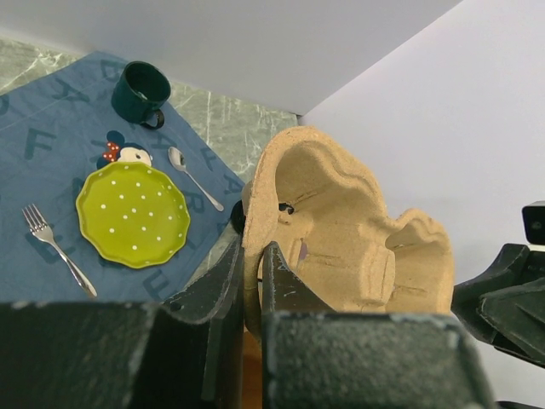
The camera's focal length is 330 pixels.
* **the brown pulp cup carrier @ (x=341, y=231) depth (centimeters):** 20
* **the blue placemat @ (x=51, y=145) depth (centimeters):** 54
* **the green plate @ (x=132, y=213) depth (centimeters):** 59
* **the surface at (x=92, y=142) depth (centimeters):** 59
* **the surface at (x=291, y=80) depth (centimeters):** 90
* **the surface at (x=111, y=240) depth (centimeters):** 55
